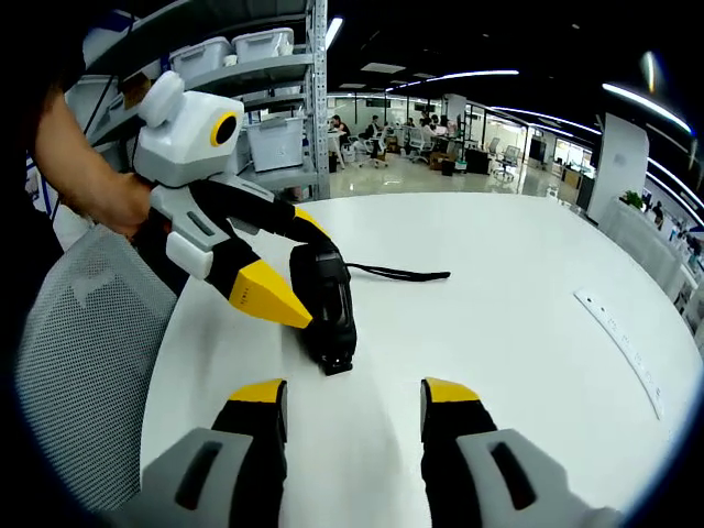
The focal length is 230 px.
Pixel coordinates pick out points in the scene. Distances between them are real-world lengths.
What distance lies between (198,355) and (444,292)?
287mm

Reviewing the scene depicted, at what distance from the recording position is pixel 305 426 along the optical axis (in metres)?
0.145

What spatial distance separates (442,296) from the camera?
258 millimetres

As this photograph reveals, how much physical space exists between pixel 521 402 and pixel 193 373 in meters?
0.308

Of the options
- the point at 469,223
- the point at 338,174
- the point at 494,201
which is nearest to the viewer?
the point at 469,223

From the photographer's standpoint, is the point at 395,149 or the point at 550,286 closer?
the point at 550,286

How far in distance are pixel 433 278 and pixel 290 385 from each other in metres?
0.204

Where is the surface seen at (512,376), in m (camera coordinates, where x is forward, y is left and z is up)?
(0.165, -0.145, -0.097)

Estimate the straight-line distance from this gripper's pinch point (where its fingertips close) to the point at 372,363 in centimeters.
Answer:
7.0

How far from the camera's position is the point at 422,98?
4.710m

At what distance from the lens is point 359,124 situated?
5.090 meters

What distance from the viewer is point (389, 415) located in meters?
0.152

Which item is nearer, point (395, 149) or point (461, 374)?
point (461, 374)

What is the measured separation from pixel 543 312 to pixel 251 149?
121.4 cm

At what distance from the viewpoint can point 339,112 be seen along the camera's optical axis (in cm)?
489.9

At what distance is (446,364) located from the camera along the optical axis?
18.6 centimetres

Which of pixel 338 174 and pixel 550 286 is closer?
pixel 550 286

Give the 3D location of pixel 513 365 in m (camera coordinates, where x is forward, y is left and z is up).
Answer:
(0.174, -0.152, -0.090)

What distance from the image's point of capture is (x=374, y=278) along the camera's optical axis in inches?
11.32

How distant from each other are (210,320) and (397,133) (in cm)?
583.7

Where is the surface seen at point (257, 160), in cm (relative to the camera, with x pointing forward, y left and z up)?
(96.9, 47.8, 54.9)

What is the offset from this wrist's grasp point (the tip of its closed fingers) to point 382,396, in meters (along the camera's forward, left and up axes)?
(0.040, -0.017, -0.037)

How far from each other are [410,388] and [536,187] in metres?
5.171

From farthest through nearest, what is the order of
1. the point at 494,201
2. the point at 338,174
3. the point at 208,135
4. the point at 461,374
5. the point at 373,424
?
the point at 338,174 → the point at 494,201 → the point at 461,374 → the point at 373,424 → the point at 208,135

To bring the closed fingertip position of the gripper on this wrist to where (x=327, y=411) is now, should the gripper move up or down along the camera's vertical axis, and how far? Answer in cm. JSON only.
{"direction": "down", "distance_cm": 4.6}

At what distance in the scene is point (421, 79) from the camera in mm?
4212

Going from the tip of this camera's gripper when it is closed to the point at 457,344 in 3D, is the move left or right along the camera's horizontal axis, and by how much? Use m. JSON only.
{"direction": "right", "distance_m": 0.094}
